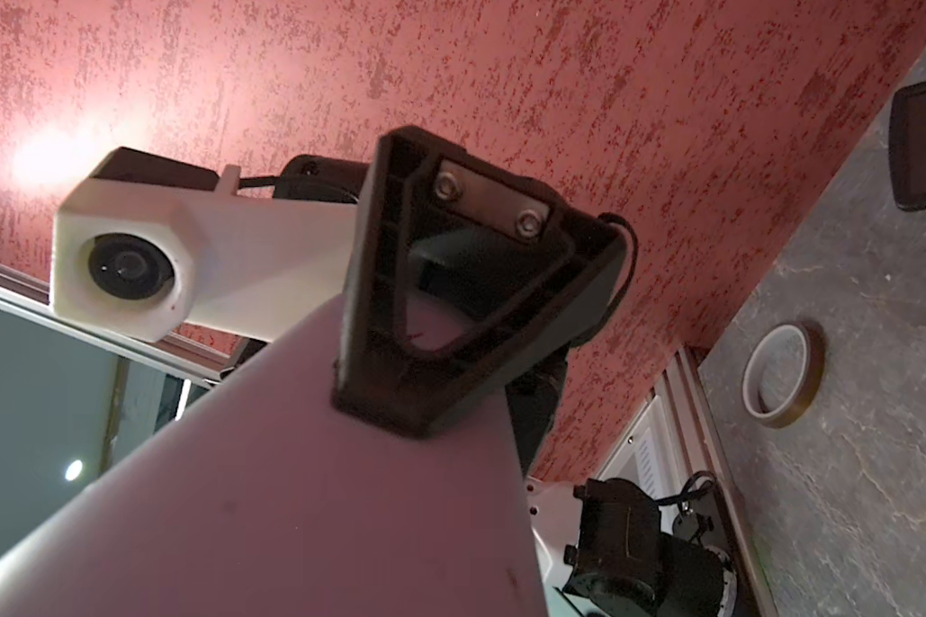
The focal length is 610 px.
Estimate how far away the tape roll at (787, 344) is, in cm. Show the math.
Physical span: about 9.0 cm
Opposite edges: (759, 422), (805, 328)
Apparent span = sqrt((805 - 759)^2 + (422 - 328)^2) = 105 px
Distance from the camera = focal length * physical span / apparent span = 610 * 9.0 / 105 = 52.3 cm
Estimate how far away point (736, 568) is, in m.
0.505
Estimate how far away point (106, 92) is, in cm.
63.6
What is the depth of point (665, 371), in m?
0.793
